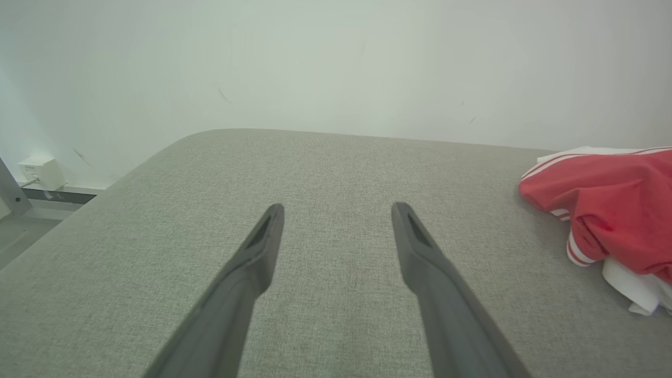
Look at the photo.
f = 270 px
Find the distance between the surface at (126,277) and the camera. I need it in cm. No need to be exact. approximately 21 cm
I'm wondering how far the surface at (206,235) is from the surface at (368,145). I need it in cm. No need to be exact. approximately 27 cm
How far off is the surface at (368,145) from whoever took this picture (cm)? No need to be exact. approximately 43 cm
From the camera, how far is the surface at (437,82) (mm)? approximately 590 mm
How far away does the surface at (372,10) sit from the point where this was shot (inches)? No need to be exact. approximately 21 in
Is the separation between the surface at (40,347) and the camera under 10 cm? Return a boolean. false
